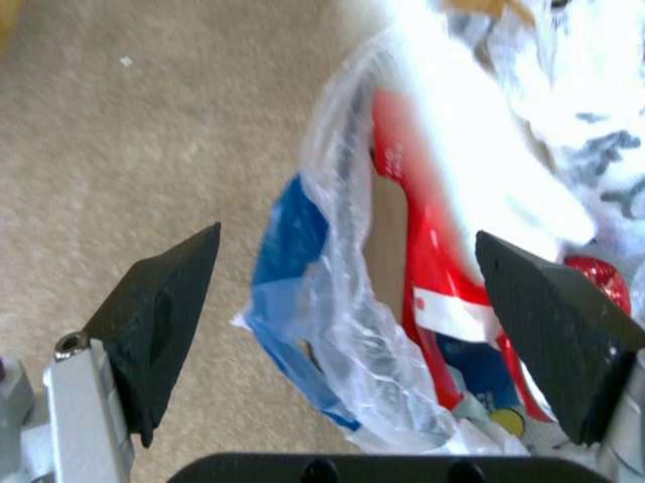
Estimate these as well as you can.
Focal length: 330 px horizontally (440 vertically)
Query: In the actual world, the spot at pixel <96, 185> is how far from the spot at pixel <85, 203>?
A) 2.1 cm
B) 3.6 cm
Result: A
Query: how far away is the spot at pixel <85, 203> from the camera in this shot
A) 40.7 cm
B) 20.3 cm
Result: A
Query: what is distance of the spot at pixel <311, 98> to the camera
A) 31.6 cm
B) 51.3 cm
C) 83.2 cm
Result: B
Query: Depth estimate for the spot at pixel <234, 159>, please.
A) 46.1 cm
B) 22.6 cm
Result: A
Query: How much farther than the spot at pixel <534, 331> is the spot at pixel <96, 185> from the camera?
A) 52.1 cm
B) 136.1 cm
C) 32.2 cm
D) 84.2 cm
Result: C
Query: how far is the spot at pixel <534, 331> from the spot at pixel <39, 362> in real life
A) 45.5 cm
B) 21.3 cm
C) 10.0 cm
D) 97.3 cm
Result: A
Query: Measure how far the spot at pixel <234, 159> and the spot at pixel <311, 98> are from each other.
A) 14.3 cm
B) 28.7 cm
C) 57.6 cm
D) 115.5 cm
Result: A
